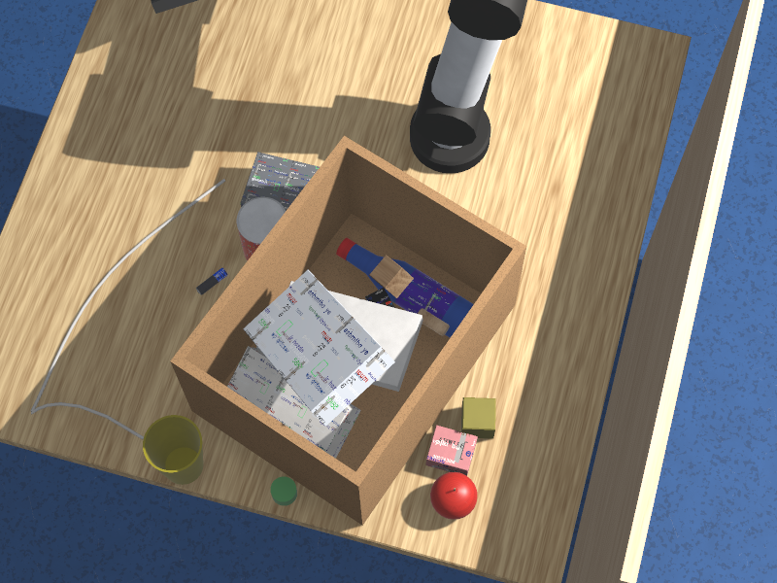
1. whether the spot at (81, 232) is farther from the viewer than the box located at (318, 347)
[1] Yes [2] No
[1]
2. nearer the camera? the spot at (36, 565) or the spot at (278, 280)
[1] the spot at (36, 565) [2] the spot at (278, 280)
[2]
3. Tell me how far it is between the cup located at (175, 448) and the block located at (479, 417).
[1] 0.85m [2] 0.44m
[2]
